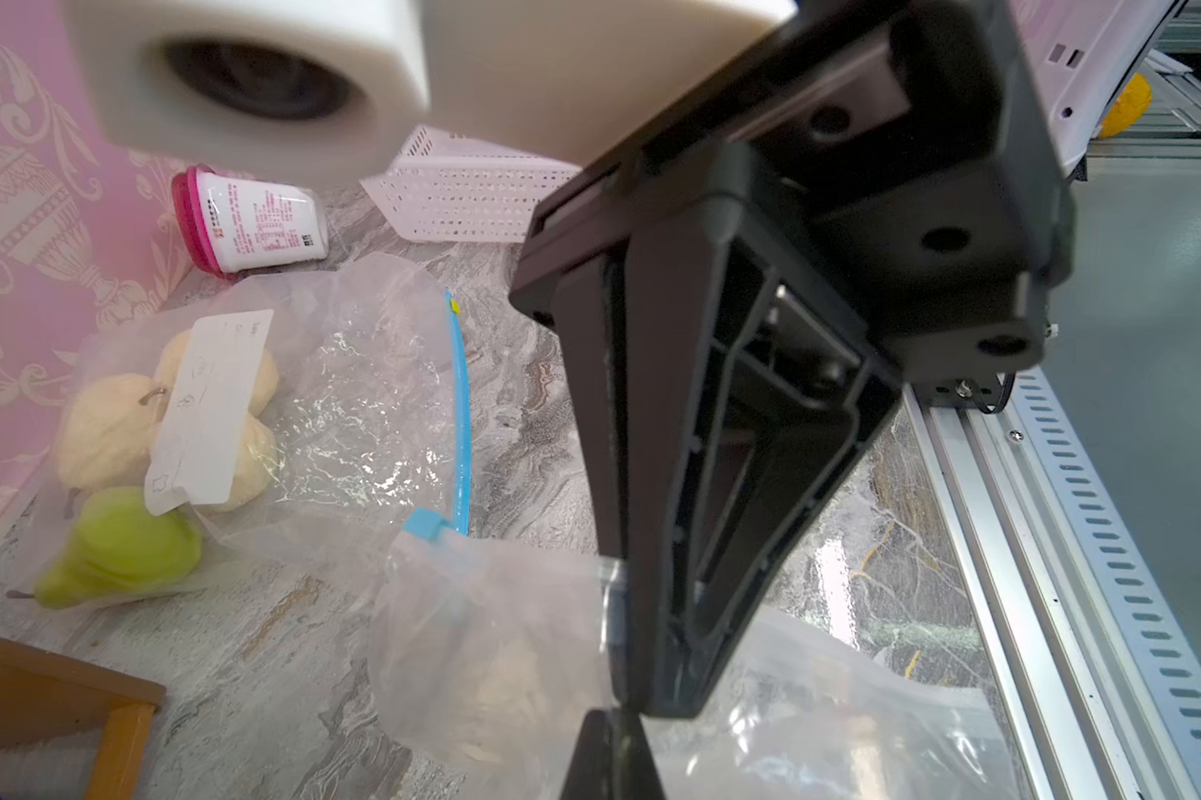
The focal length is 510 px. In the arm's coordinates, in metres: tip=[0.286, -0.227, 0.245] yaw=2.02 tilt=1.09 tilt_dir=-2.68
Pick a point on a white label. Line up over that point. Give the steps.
White label: pixel (198, 444)
Going straight down, the gripper lands at: (623, 795)
Gap right in the picture: about -0.246 m
Gap up in the picture: about 0.156 m
Picture right, in the arm's axes = (cos(yaw), sin(yaw)) = (cos(2.02), sin(2.02)) = (-0.434, 0.901)
Picture up, in the arm's axes = (-sin(yaw), cos(yaw)) = (-0.901, -0.434)
Move = gap right * picture right + gap up * picture up = -0.246 * (-0.434, 0.901) + 0.156 * (-0.901, -0.434) = (-0.034, -0.289) m
New position = tip + move = (0.286, -0.227) + (-0.034, -0.289) = (0.252, -0.516) m
Distance to move = sqrt((-0.034)^2 + (-0.289)^2) = 0.291 m
Lined up to begin with (within 0.02 m)? 0.291 >= 0.02, so no
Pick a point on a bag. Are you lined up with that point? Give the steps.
Bag: pixel (343, 450)
Going straight down, the gripper lands at: (623, 795)
Gap right in the picture: about -0.229 m
Gap up in the picture: about 0.223 m
Picture right, in the arm's axes = (cos(yaw), sin(yaw)) = (cos(2.02), sin(2.02)) = (-0.434, 0.901)
Picture up, in the arm's axes = (-sin(yaw), cos(yaw)) = (-0.901, -0.434)
Move = gap right * picture right + gap up * picture up = -0.229 * (-0.434, 0.901) + 0.223 * (-0.901, -0.434) = (-0.102, -0.303) m
New position = tip + move = (0.286, -0.227) + (-0.102, -0.303) = (0.184, -0.530) m
Distance to move = sqrt((-0.102)^2 + (-0.303)^2) = 0.320 m
Lined up (within 0.02 m)? 0.320 >= 0.02, so no
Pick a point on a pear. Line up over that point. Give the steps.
Pear: pixel (132, 551)
Going straight down, the gripper lands at: (623, 795)
Gap right in the picture: about -0.297 m
Gap up in the picture: about 0.113 m
Picture right, in the arm's axes = (cos(yaw), sin(yaw)) = (cos(2.02), sin(2.02)) = (-0.434, 0.901)
Picture up, in the arm's axes = (-sin(yaw), cos(yaw)) = (-0.901, -0.434)
Move = gap right * picture right + gap up * picture up = -0.297 * (-0.434, 0.901) + 0.113 * (-0.901, -0.434) = (0.027, -0.317) m
New position = tip + move = (0.286, -0.227) + (0.027, -0.317) = (0.313, -0.544) m
Distance to move = sqrt(0.027^2 + (-0.317)^2) = 0.318 m
Lined up to begin with (within 0.02 m)? 0.318 >= 0.02, so no
